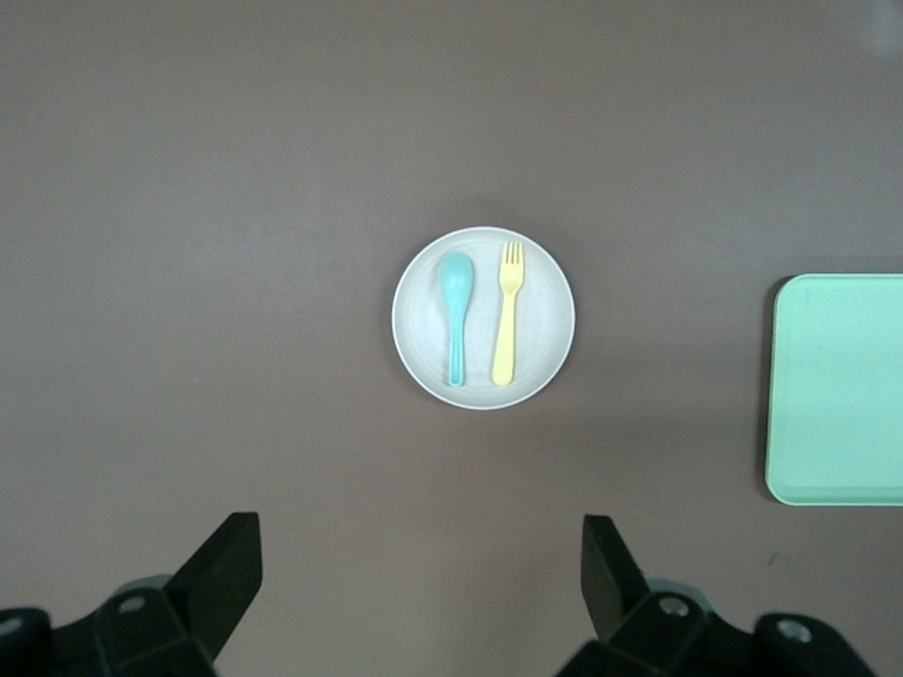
What is the distance between the camera and the plate?
0.611 meters
Measured side to side, is the plate larger than 0.14 meters? True or false?
true
